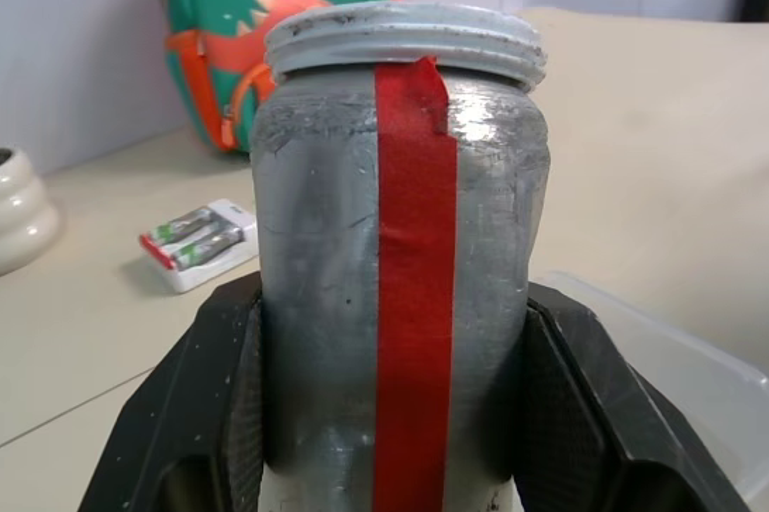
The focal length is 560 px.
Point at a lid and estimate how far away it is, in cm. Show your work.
Location: (469, 37)
Endpoints: (266, 38), (541, 49)
Size in the image = √((541 - 266)² + (49 - 38)²) = 275 px
Physical size ≈ 3.8 cm
Distance = focal length · physical size / size in the image = 560 · 3.8 / 275 = 7.7 cm
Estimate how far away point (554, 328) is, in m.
0.074
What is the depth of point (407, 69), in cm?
7.0
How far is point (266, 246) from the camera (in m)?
0.080
